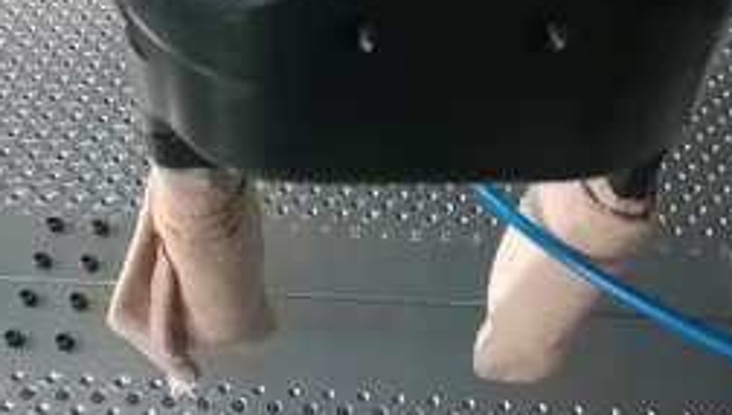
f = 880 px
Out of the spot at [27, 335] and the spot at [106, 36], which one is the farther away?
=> The spot at [106, 36].
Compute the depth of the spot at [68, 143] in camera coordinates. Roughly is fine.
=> Around 62 cm.
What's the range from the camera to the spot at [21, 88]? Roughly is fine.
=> Around 66 cm.
